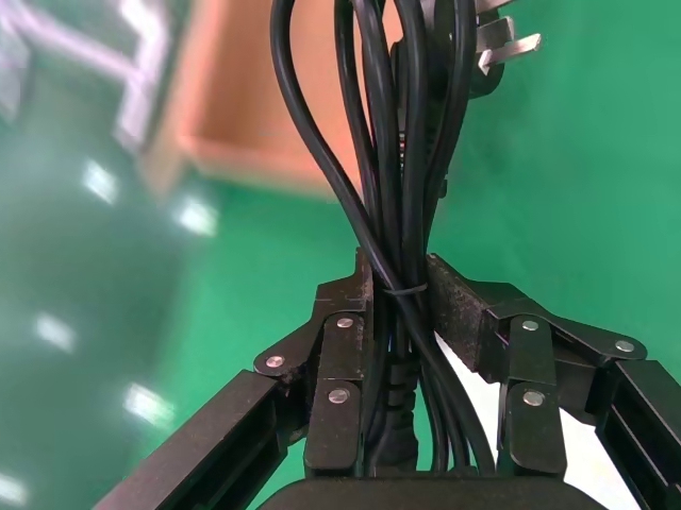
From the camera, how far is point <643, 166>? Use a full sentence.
In this image, the depth of point <643, 166> is roughly 23 cm.
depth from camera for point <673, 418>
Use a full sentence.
The z-distance from the camera to point <673, 418> is 8 cm.
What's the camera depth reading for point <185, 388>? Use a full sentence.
From the viewpoint of this photo, point <185, 388> is 40 cm away.
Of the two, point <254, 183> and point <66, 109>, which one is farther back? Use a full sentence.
Between point <254, 183> and point <66, 109>, the one lying at greater depth is point <66, 109>.
